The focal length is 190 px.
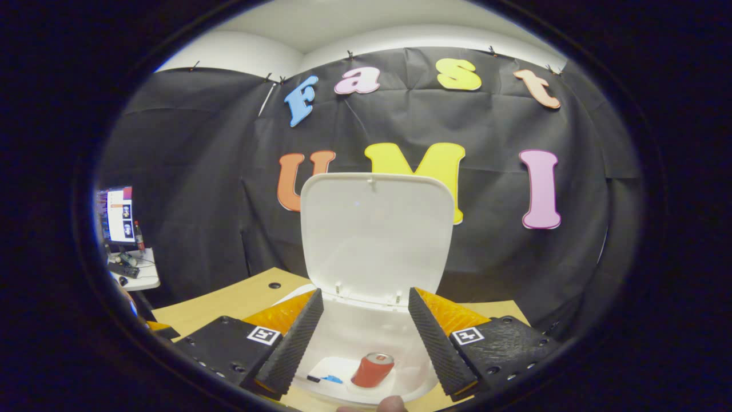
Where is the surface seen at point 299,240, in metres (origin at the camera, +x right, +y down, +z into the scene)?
(-0.321, 0.147, 0.797)

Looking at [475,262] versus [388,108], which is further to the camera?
[388,108]

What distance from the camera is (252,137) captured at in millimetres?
914

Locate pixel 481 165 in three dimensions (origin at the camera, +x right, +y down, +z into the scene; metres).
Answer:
(0.382, -0.178, 0.512)

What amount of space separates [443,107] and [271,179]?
0.888m

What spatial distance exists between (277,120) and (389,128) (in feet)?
2.326

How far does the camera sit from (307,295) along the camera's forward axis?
12.9 centimetres

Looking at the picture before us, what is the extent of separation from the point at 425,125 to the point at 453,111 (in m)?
0.136

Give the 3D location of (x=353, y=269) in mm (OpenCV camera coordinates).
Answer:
(-21, 86, 230)

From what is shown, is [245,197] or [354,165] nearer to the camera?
[354,165]

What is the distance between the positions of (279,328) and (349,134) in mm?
773

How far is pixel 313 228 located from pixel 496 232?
0.573 metres

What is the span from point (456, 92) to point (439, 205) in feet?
2.224

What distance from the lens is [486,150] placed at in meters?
0.500

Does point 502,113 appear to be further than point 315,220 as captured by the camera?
Yes

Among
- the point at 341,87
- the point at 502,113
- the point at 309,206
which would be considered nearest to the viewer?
the point at 309,206

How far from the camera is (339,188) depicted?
0.679 feet

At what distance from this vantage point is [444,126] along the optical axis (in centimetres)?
55.5

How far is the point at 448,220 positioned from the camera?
0.188 meters

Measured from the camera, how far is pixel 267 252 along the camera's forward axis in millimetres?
901

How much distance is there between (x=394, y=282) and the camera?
8.61 inches

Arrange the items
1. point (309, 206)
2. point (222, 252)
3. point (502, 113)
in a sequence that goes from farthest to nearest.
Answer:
point (222, 252) → point (502, 113) → point (309, 206)

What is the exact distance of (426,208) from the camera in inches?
7.56
